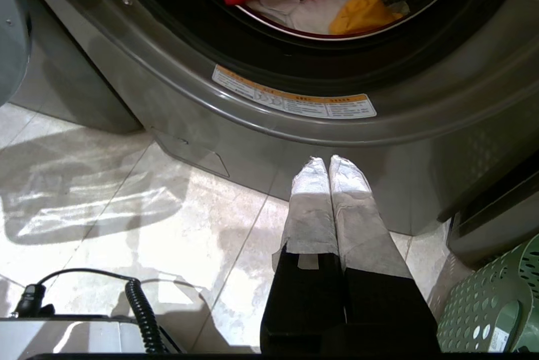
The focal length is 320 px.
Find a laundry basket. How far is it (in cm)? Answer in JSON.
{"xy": [517, 318], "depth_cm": 35.6}
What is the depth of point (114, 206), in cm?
77.7
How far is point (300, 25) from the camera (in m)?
0.499
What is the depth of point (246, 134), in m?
0.535
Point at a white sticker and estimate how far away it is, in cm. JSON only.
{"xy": [352, 107], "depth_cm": 44.2}
